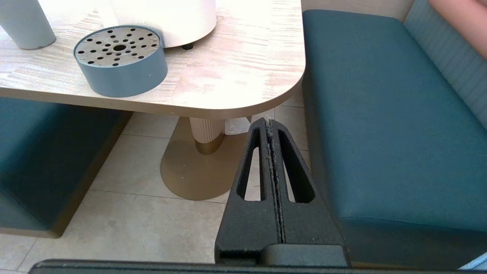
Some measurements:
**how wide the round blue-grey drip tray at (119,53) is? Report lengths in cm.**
11.0 centimeters

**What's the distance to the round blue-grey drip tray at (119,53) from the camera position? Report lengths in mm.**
338 millimeters

